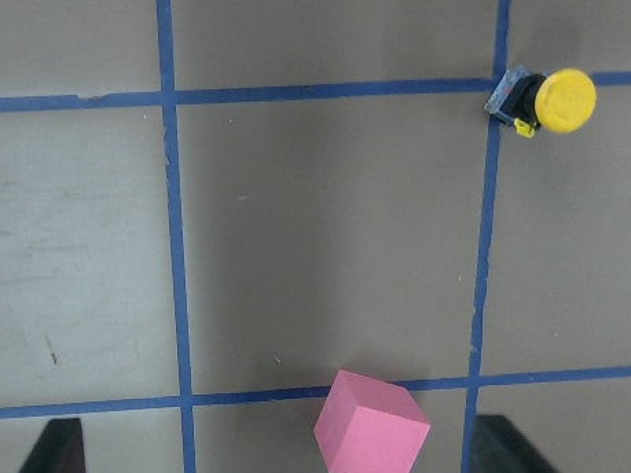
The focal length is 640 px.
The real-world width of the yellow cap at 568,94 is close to 38 mm.
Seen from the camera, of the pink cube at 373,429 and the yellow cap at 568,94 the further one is the pink cube.
